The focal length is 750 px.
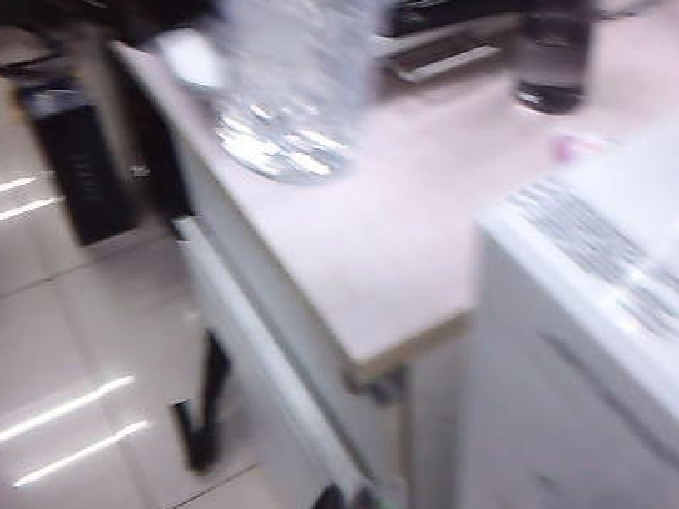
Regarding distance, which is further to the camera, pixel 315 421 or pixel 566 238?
pixel 315 421

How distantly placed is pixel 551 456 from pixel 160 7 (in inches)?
10.71

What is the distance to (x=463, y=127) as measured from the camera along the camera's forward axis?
26.43 inches

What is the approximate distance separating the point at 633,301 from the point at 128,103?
141.4 cm

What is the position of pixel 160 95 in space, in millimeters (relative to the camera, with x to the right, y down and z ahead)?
(-169, -152, 733)

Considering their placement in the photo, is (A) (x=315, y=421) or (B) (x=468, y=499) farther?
(A) (x=315, y=421)

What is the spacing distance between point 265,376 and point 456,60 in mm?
367

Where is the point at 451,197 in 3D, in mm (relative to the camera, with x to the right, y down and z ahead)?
(90, -46, 603)

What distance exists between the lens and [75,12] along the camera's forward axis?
0.349m

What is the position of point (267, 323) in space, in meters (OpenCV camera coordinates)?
(-0.071, 0.068, 0.763)

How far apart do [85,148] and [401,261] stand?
118.4 cm

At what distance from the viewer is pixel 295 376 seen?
28.77 inches

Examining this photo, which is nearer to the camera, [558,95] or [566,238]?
[566,238]

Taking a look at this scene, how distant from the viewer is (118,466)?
51.83 inches

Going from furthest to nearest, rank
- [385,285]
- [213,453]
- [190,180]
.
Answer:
[213,453], [190,180], [385,285]

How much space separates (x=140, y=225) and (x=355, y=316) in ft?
4.300

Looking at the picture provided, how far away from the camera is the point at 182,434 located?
1311mm

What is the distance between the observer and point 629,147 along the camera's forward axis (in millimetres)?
300

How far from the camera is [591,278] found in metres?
0.253

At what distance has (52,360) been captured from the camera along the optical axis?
149.1 centimetres

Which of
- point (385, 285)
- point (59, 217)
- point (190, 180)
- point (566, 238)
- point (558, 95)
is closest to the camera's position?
point (566, 238)

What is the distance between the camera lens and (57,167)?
1580 mm

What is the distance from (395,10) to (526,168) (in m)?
0.208
